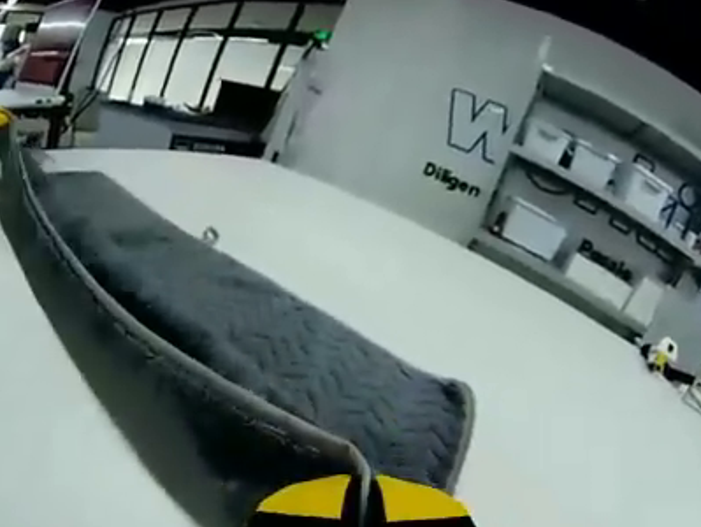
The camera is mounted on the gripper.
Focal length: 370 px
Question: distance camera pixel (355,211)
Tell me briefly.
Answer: Roughly 0.934 m.

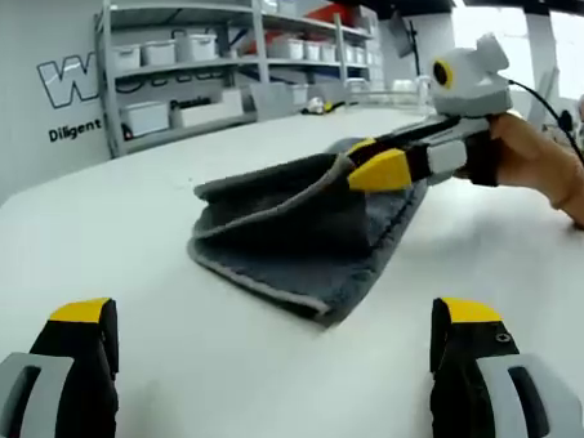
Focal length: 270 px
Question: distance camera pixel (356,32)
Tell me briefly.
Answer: Roughly 3.443 m.

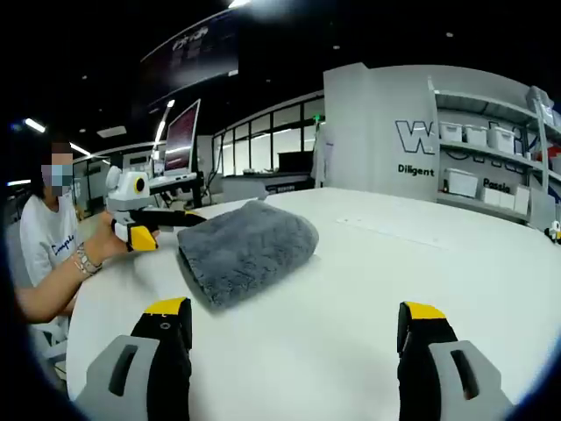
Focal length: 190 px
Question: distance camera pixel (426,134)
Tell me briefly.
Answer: Roughly 1.768 m.

